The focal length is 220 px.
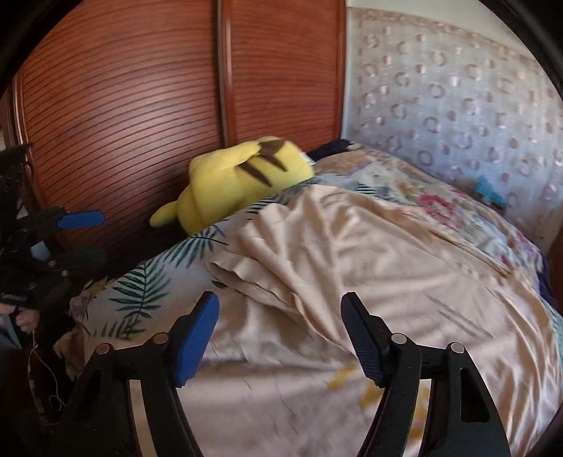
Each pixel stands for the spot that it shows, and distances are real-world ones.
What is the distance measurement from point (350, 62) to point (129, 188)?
2.224 metres

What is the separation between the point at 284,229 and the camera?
0.237 metres

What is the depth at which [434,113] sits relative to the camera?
4.251 ft

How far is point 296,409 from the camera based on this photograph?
110 mm

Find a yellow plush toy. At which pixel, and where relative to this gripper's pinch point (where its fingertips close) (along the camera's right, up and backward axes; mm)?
[243,176], offset (-100, 206, -436)

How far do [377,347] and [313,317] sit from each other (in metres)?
0.093

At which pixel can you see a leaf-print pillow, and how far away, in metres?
(148,285), 0.185 metres

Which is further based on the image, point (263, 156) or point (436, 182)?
point (436, 182)

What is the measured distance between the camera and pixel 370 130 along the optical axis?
1.870 metres

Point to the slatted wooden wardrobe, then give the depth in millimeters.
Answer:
[141,105], 493 millimeters

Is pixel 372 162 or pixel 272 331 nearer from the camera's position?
pixel 272 331

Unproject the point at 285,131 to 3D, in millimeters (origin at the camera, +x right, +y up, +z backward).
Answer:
(22, 516, -962)

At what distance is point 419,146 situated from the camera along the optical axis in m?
1.561

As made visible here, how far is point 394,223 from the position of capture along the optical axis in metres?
0.260

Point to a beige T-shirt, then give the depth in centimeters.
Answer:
[352,264], 20.9 centimeters

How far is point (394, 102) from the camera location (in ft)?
5.002

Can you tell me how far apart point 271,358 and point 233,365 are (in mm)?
28

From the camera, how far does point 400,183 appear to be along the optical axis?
37.45 inches

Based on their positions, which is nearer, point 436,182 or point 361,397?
point 361,397

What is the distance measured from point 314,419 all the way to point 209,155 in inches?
22.24

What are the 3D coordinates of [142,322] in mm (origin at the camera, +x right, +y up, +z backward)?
(-119, -70, -154)
